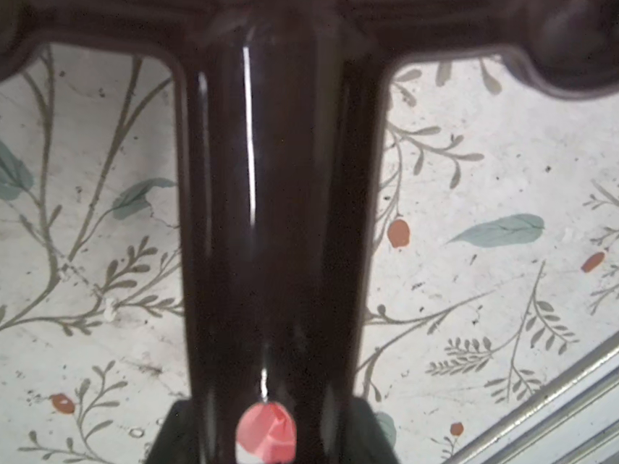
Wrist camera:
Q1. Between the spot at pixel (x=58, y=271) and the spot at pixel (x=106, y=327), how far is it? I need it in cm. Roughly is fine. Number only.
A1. 3

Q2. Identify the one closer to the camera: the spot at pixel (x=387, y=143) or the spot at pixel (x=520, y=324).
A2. spot at pixel (x=387, y=143)

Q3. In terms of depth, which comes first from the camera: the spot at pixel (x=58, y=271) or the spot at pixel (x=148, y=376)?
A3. spot at pixel (x=58, y=271)

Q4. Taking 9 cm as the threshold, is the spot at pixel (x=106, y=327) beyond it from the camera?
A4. yes

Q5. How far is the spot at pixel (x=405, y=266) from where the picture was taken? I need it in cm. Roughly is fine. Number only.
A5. 17

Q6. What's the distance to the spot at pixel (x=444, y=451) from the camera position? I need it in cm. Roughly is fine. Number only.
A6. 23

